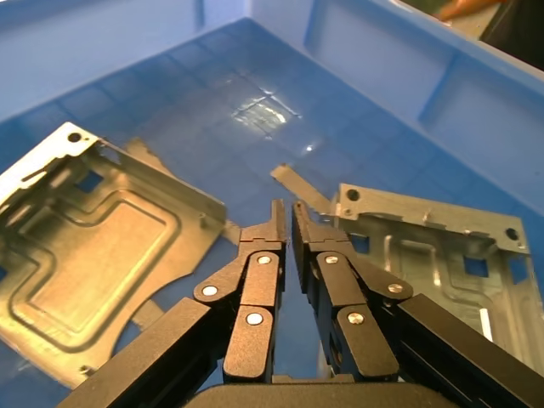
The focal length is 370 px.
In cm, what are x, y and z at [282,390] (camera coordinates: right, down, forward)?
(0.2, 3.3, 6.4)

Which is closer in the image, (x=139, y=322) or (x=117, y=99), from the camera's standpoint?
(x=139, y=322)

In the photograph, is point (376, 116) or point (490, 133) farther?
point (376, 116)

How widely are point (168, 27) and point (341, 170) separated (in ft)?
0.629

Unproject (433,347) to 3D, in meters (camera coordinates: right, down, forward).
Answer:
(0.037, 0.033, 0.084)

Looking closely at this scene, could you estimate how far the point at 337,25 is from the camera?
304 mm

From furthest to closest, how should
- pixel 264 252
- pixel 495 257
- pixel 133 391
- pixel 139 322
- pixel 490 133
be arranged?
pixel 490 133 → pixel 495 257 → pixel 139 322 → pixel 264 252 → pixel 133 391

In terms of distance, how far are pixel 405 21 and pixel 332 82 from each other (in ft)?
0.251

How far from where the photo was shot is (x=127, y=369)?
0.073 m

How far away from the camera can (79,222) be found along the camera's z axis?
219 mm

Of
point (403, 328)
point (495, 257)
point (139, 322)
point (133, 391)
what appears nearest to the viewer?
point (133, 391)

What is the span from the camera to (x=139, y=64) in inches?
12.08

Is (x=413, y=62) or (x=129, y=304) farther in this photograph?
(x=413, y=62)

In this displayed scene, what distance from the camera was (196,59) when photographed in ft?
1.050

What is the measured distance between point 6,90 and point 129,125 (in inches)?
3.24

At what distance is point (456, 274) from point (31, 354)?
235mm

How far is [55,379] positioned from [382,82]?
0.966ft

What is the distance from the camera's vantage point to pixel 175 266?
0.212m

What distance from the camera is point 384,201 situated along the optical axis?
8.69 inches

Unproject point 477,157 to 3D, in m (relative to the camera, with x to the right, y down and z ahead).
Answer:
(0.155, -0.035, 0.280)

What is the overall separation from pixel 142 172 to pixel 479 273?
0.719 feet

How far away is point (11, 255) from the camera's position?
20.0 centimetres

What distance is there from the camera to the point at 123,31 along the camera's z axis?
0.944ft
